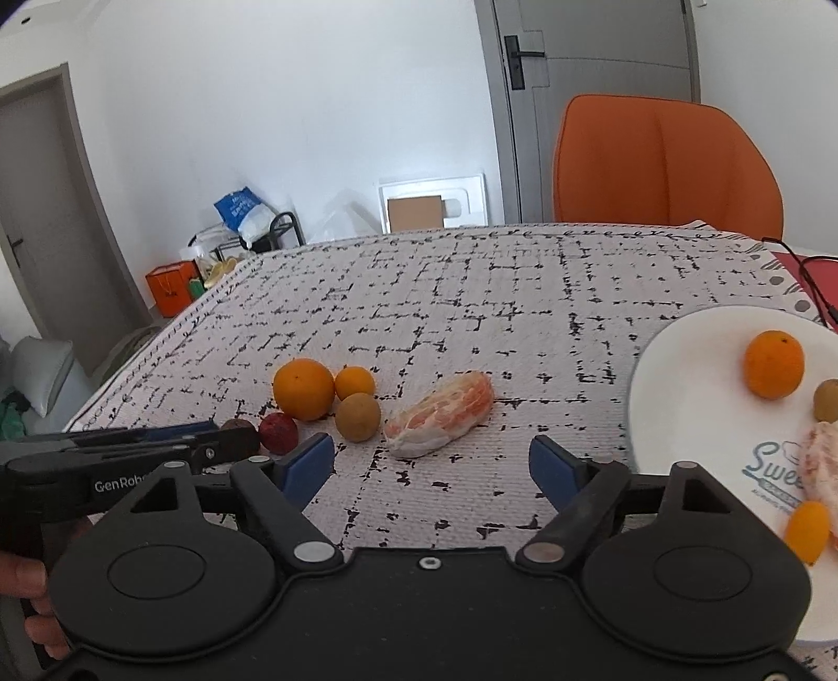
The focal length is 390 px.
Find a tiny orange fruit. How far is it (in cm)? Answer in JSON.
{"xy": [353, 379], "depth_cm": 22.8}
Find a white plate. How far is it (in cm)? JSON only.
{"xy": [691, 405], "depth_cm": 17.2}
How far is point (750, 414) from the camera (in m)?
0.16
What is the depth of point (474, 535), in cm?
15.7
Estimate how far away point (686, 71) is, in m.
1.01
